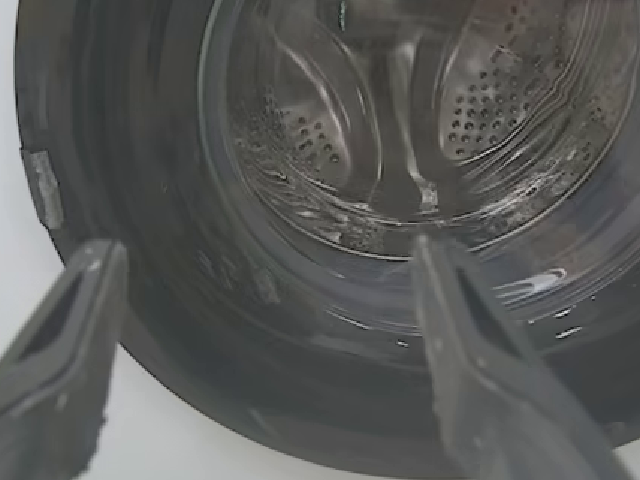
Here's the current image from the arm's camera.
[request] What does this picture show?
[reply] Two grey gripper fingers point toward a round, dark-rimmed glass door on a white surface, with a perforated metal drum visible through it.
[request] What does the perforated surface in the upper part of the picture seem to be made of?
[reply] Shiny metal
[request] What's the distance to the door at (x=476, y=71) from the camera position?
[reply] 47.4 cm
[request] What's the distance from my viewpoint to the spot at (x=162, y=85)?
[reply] 40.5 cm
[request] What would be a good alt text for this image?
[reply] A gripper in front of the round door of what looks like a washing machine.
